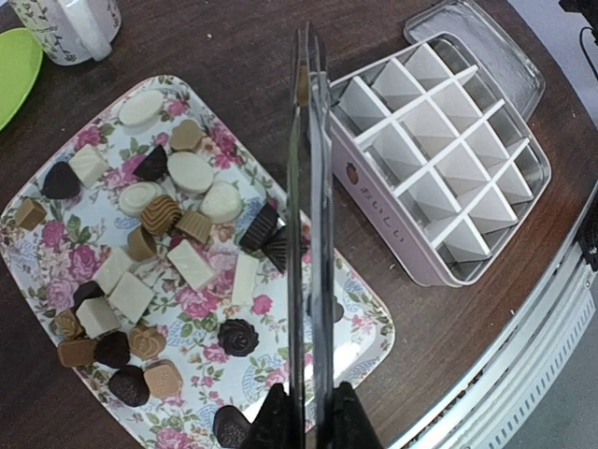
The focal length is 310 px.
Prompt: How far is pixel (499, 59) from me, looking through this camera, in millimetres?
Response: 330 millimeters

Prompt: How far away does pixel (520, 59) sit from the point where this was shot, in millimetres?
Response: 342 millimeters

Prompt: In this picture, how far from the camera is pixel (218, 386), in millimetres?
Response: 212 millimeters

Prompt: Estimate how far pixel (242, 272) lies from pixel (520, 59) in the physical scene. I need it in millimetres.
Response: 477 millimeters

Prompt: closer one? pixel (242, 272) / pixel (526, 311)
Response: Pixel (242, 272)

